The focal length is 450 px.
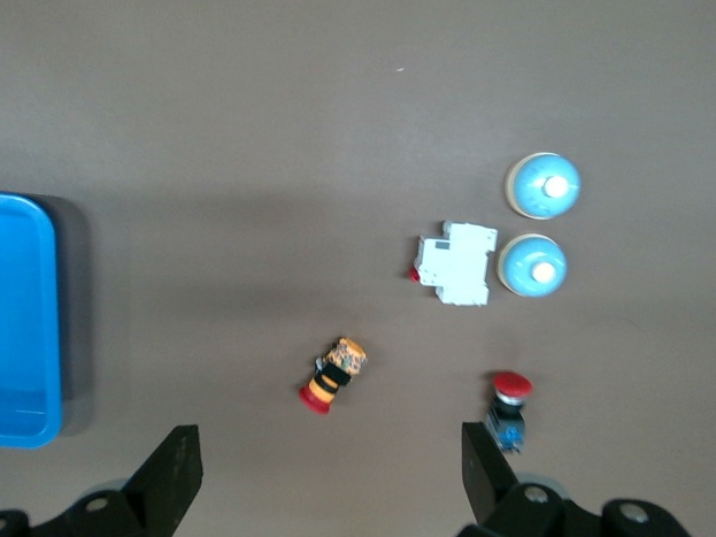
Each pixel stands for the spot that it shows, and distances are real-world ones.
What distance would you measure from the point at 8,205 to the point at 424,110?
40.1 cm

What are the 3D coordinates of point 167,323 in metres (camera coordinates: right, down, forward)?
(-0.201, 0.058, 0.468)

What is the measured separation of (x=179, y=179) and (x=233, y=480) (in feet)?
1.112

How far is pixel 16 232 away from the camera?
0.445 meters

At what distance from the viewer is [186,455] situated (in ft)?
0.451

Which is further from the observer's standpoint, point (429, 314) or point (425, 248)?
point (429, 314)

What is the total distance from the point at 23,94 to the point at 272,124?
238mm

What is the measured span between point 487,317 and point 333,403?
0.624ft

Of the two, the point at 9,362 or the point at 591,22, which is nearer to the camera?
the point at 591,22

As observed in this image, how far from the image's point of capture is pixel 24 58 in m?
0.416

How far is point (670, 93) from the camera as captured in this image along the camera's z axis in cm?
42.1

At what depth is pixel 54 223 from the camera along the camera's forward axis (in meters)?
0.447

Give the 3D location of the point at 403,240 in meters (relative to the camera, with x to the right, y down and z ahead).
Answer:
(0.047, -0.028, 0.452)

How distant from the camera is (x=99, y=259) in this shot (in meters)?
0.454

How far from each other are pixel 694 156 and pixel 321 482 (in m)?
0.522

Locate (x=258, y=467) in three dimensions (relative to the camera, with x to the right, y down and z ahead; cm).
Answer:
(-11.4, 22.7, 50.4)

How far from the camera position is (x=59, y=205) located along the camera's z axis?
44.3cm

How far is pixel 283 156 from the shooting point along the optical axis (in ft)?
1.424

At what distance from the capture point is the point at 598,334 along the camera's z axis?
47.1cm

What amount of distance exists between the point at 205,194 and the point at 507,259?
305 millimetres

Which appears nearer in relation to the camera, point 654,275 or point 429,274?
point 429,274
